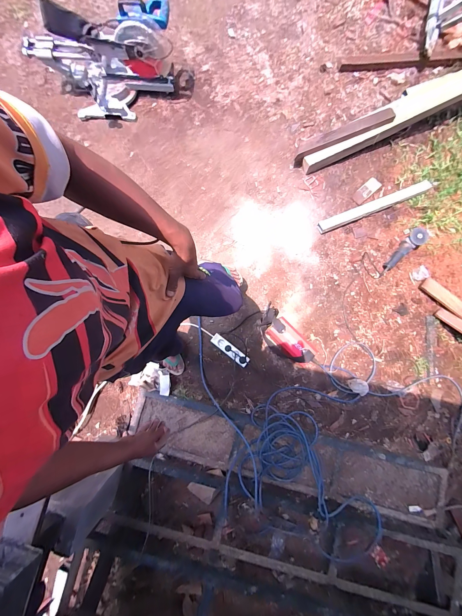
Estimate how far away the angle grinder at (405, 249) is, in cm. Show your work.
Edge pixels: (382, 265), (427, 230)
Physical span ≈ 32.4 cm
Apparent span = sqrt((427 - 382)^2 + (265 - 230)^2) = 57 px
Focal length ≈ 240 px
Depth = focal length * physical span / apparent span = 240 * 32.4 / 57 = 136.4 cm
